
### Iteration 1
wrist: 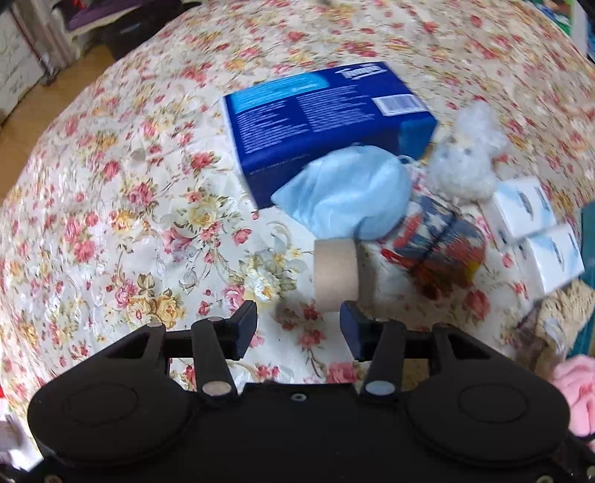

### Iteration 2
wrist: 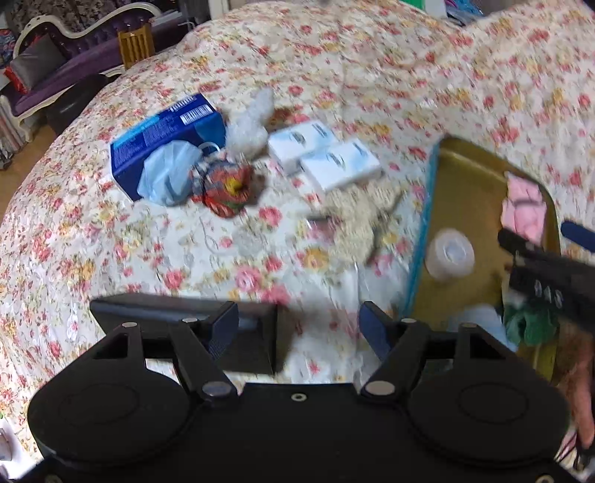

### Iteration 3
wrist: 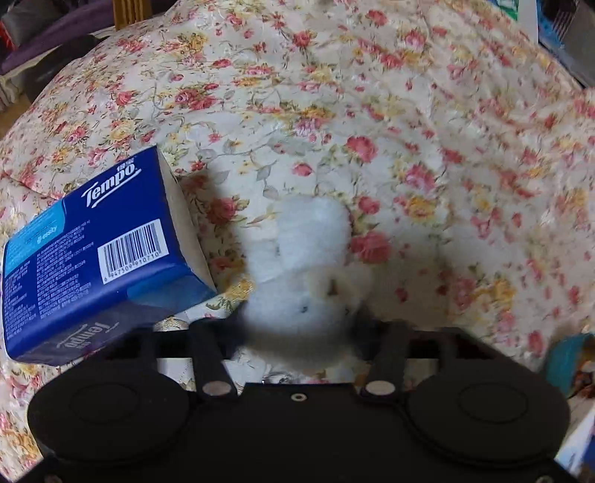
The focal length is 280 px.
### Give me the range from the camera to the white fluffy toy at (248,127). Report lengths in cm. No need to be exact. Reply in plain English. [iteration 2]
Its depth is about 29 centimetres.

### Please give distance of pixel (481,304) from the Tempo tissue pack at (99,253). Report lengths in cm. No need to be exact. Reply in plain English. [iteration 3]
Approximately 24 centimetres.

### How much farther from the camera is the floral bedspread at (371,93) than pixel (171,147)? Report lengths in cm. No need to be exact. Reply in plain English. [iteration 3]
Close to 5 centimetres.

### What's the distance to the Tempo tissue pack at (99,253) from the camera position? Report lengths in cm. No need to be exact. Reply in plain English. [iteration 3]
Looks like 11 centimetres.

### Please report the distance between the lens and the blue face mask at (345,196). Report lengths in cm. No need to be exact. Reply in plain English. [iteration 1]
The blue face mask at (345,196) sits about 17 centimetres away.

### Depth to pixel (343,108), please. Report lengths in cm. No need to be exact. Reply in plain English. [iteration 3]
Around 24 centimetres.

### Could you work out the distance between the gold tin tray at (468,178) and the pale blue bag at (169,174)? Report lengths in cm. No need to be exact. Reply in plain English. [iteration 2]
Looks like 36 centimetres.

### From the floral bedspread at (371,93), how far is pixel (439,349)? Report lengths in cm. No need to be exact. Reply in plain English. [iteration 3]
Close to 28 centimetres.

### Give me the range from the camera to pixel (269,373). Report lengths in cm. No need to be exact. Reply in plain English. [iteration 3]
Approximately 14 centimetres.

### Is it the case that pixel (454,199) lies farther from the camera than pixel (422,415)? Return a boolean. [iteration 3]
true

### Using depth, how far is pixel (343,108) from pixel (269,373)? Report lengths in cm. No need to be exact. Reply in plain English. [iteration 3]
Approximately 23 centimetres.

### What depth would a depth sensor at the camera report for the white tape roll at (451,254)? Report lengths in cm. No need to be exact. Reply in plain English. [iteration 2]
Its depth is about 23 centimetres.

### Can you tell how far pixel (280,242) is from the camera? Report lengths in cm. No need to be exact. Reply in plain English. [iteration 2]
The depth is 27 centimetres.

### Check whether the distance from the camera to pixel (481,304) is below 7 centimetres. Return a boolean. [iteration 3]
false

